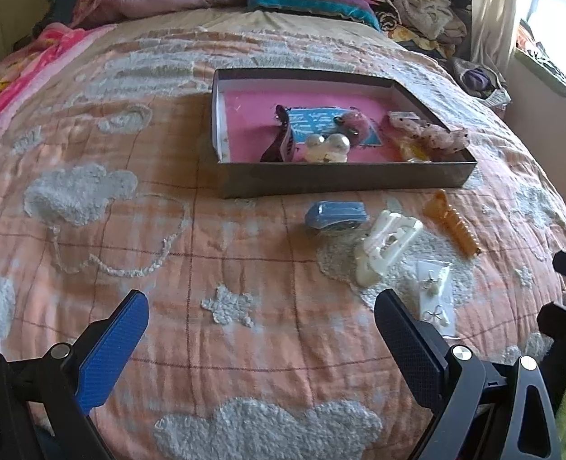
Operator: Would the spot at pixel (124, 338) be more than 15 centimeters from the camera in this shot?
Robot: No
Operator: how far apart the spot at pixel (268, 374) and the spot at pixel (124, 338)
Measure in centimeters. Number only.
Robot: 10.9
Operator: Which is nearer to the camera, would you say: the spot at pixel (268, 374) or the spot at pixel (249, 251)?
Robot: spot at pixel (268, 374)
Operator: What distance separates the spot at pixel (457, 162) from the camera, in centimeters? Number only.
Robot: 26.2
Operator: Checking: how far is the spot at pixel (318, 401) from my camera right now, in centimeters? Number only.
Robot: 15.8
Operator: The spot at pixel (272, 318): more than 8.1 centimeters from the lens or not?
Robot: Yes
